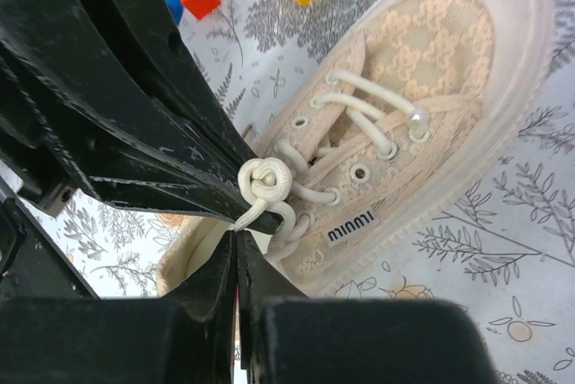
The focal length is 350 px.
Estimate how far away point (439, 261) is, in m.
0.18
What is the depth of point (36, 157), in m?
0.14
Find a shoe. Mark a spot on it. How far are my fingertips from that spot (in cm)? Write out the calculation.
Where the fingertips would meet: at (237, 238), depth ≈ 14.9 cm
Shoe: at (394, 128), depth ≈ 15.3 cm
Ahead = object depth - fingertip depth = 15.3 - 14.9 = 0.4 cm
Right of the fingertips ≈ 7.0 cm
Down from the fingertips ≈ -4.8 cm
Total distance = √(ahead² + right² + down²) = √(0.4² + 7.0² + (-4.8)²) = 8.5 cm
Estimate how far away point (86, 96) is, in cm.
9.3
